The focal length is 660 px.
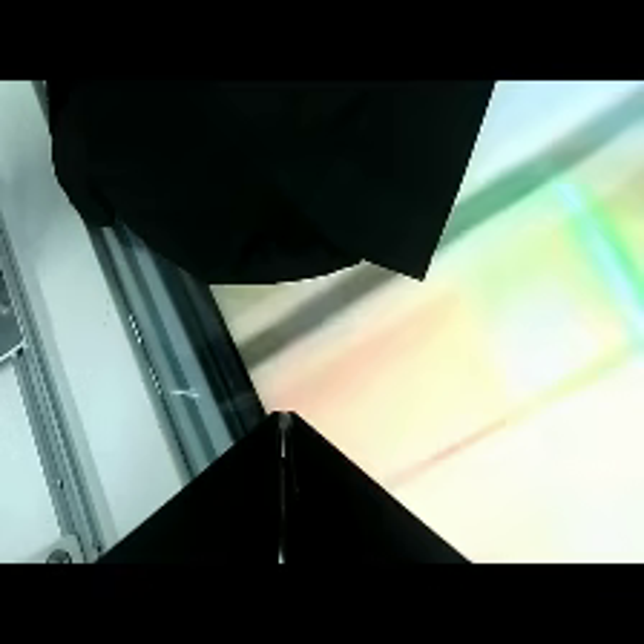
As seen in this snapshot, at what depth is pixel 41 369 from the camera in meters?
0.537

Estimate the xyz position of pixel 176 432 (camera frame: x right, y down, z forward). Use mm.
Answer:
(-75, 55, 484)

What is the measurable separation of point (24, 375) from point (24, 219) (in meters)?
0.142

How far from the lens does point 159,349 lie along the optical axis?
503 millimetres

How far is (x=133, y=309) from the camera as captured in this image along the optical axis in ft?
1.709

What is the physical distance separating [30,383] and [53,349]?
34 mm

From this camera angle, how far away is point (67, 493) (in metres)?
0.501

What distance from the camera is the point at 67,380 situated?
52.6 cm

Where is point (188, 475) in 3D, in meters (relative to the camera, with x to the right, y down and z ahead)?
(-0.064, 0.084, 0.467)

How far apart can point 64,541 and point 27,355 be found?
0.518 ft

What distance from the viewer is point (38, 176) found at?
0.589 m

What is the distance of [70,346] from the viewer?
53.4 cm

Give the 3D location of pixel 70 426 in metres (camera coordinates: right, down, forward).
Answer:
(-0.163, 0.054, 0.515)

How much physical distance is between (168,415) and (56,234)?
0.656 ft

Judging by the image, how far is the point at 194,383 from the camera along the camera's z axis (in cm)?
48.6

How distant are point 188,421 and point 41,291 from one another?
0.185 metres

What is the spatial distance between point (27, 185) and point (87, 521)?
30.6 cm

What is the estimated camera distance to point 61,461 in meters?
0.509
